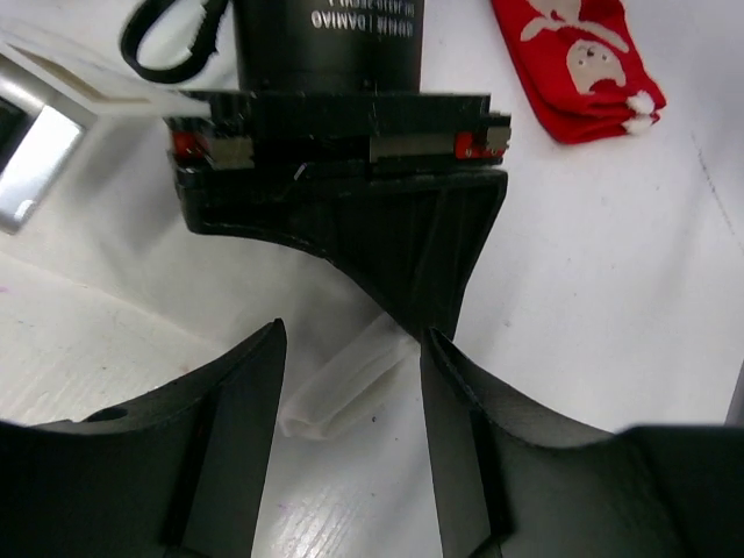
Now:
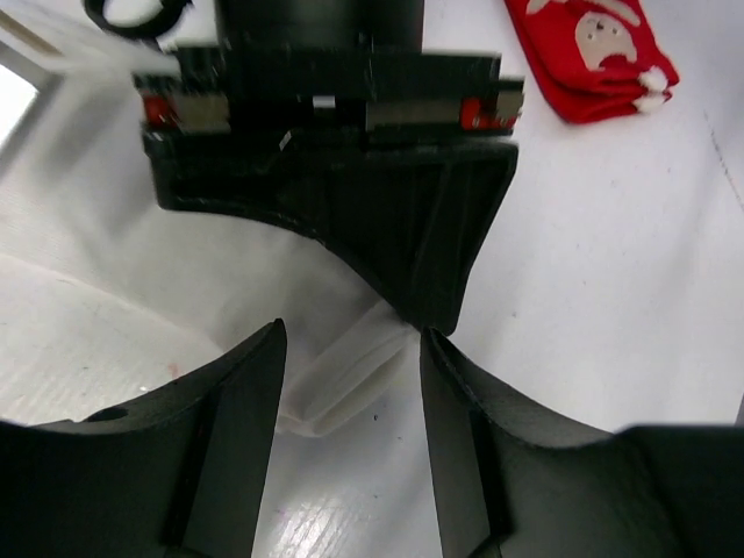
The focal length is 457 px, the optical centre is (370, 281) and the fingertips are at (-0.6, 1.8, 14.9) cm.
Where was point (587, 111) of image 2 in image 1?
[578, 131]
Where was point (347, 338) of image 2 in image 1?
[352, 347]
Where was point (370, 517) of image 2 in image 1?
[367, 514]
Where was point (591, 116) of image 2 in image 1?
[582, 137]
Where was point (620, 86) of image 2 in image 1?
[609, 109]
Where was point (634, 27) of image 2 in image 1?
[623, 53]
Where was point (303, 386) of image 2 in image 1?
[313, 391]
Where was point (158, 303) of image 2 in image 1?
[175, 312]
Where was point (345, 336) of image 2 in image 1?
[351, 345]
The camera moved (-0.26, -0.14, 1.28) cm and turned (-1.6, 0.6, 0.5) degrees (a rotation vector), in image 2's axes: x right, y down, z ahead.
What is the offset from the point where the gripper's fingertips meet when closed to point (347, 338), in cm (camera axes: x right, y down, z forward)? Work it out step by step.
Same point in image 1: (352, 347)
Lens distortion: small
Corrected for the turn = (352, 347) rotated by (1.6, -0.6, -0.5) degrees = (348, 334)
Disparity in y = 334 − 338 = -4 px, too small to triangulate
Depth ≈ 17.8 cm
Right of the camera = (x − centre x) × depth / focal length = (347 − 370) × 17.8 / 457 = -0.9 cm
Down from the camera = (y − centre y) × depth / focal length = (338 − 281) × 17.8 / 457 = 2.2 cm
From the fingertips = (right, down, depth) − fingertips = (-0.9, 2.2, 17.8) − (-0.6, 1.8, 14.9) = (-0.3, 0.4, 2.9) cm
Between the fingers? no
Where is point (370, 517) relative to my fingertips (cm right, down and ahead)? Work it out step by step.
Same point in image 1: (367, 514)
Lens distortion: small
Corrected for the turn = (367, 514) rotated by (1.6, -0.6, -0.5) degrees = (364, 498)
Disparity in y = 498 − 517 = -19 px
Pixels from centre = 498 − 281 = 217 px
Depth = (focal length × move down − pixels from centre × move ahead) / disparity = (457 × (-0.14) − 217 × 1.28) / (-19) = (-63.98 − 277.76) / (-19) = -341.74 / (-19) = 18.0 cm
Right of the camera = (x − centre x) × depth / focal length = (370 − 370) × 18.0 / 457 = 0.0 cm
Down from the camera = (y − centre y) × depth / focal length = (517 − 281) × 18.0 / 457 = 9.3 cm
From the fingertips = (right, down, depth) − fingertips = (0.0, 9.3, 18.0) − (-0.6, 1.8, 14.9) = (0.6, 7.5, 3.1) cm
Between the fingers? no
